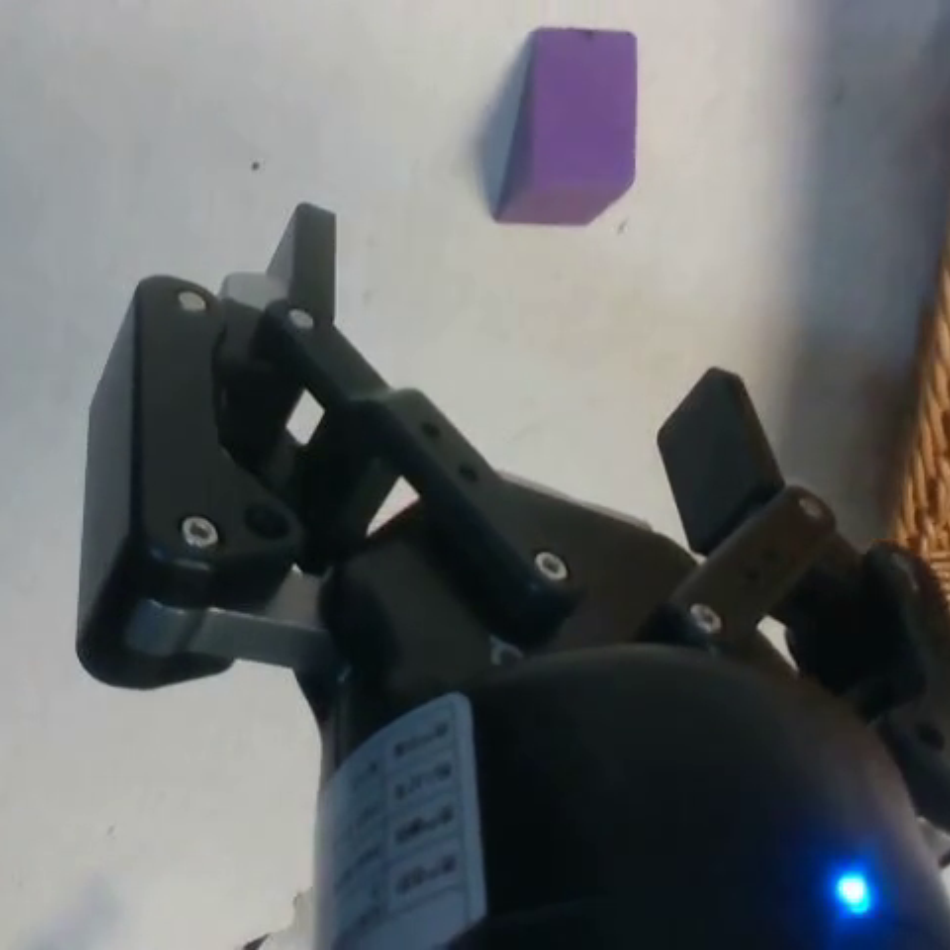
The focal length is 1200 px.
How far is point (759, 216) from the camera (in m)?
0.38
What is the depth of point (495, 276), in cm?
38.3
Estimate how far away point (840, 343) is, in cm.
41.0
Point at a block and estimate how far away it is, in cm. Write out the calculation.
Pixel: (567, 123)
Endpoints: (516, 123), (637, 133)
Size in the image = √((637 − 516)² + (133 − 123)²) = 121 px
Real size ≈ 3.3 cm
Distance from the camera = focal length × real size / size in the image = 1200 × 3.3 / 121 = 32.7 cm
